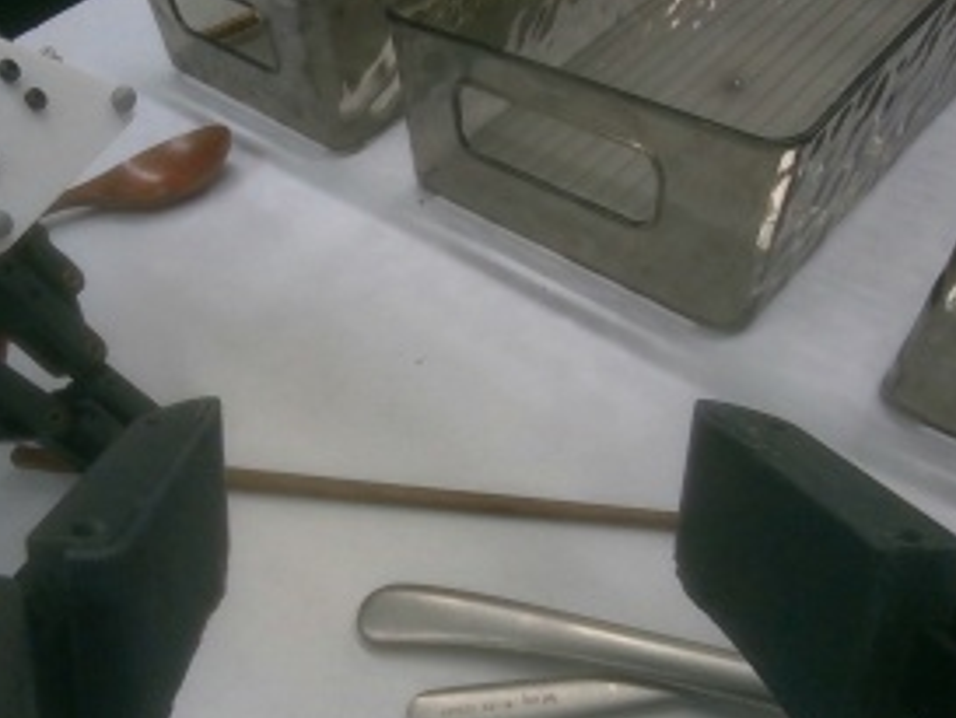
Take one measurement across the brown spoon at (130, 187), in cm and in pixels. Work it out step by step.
True size ≈ 7.8 cm
Edge pixels: (76, 209), (229, 148)
Apparent size = √((229 - 76)² + (209 - 148)²) = 165 px
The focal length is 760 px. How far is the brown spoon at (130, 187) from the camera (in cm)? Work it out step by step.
Distance = focal length · true size / apparent size = 760 · 7.8 / 165 = 35.9 cm
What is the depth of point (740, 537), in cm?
8.8
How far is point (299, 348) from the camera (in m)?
0.28
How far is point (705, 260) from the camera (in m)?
0.24
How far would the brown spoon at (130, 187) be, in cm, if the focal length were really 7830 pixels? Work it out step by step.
Distance = focal length · true size / apparent size = 7830 · 7.8 / 165 = 370.1 cm
